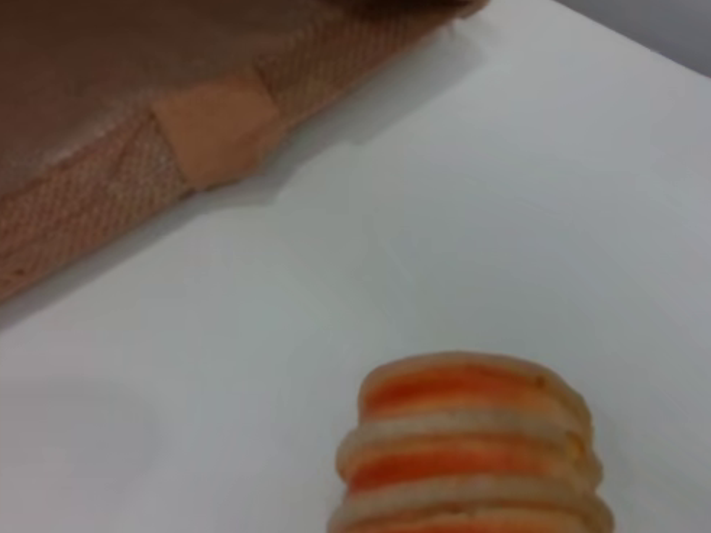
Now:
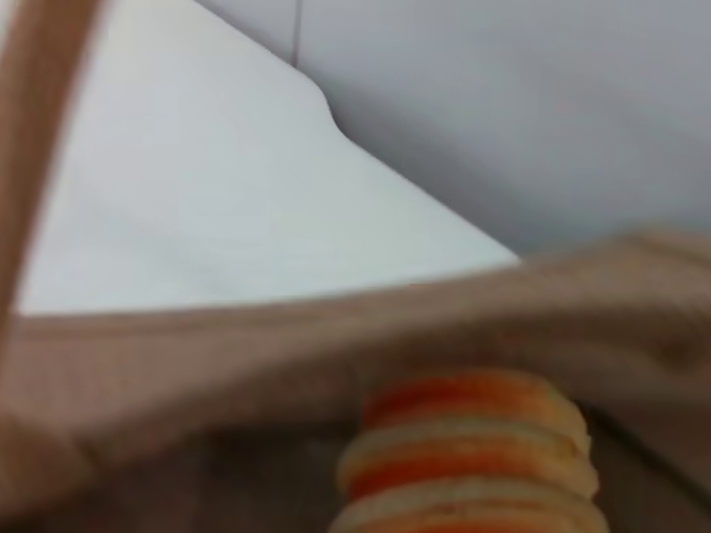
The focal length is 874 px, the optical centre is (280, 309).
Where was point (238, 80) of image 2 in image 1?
out of view
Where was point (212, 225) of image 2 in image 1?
out of view
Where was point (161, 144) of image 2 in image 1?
out of view
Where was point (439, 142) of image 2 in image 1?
out of view
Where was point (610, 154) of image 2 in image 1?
out of view
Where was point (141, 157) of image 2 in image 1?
out of view
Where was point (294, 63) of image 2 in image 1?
out of view
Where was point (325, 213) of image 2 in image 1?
out of view
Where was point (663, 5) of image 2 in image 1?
out of view
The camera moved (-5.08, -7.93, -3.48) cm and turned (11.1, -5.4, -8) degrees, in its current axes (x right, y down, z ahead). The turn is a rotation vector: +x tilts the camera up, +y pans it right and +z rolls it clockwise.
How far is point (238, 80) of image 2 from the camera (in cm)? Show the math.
In image 1: out of view, so can't triangulate
Depth by eye ≈ 53.5 cm
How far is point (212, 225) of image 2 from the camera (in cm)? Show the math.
In image 1: out of view, so can't triangulate
Depth by eye ≈ 44.1 cm
